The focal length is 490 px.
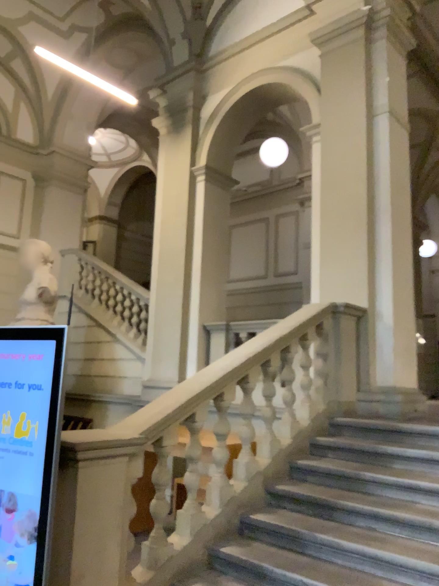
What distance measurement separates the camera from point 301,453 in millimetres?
3900

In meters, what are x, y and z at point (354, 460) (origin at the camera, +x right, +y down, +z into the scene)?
(1.00, 1.26, 3.68)

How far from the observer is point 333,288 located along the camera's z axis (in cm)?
498

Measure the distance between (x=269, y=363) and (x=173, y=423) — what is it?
118 centimetres

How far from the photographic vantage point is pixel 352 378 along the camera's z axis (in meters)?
4.57

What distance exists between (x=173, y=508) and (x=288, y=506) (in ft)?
2.81

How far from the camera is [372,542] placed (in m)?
2.81

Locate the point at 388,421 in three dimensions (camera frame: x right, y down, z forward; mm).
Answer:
(1355, 1045, 3967)

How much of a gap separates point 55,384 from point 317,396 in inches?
108

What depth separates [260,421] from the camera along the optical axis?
378 cm

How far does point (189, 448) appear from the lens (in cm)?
312

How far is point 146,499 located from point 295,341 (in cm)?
189

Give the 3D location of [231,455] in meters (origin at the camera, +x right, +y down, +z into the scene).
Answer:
(0.08, 1.28, 3.86)

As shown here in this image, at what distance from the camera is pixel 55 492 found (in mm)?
2230

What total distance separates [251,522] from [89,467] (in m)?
1.34

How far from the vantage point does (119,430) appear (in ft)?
8.41

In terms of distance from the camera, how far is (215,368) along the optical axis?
332 cm

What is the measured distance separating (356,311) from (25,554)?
3.49 m
